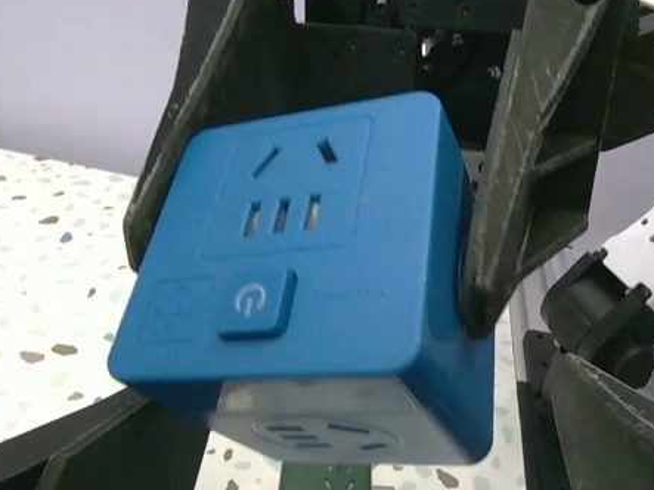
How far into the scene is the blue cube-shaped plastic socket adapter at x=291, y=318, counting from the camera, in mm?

93 mm

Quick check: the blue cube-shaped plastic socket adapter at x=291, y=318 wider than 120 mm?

No

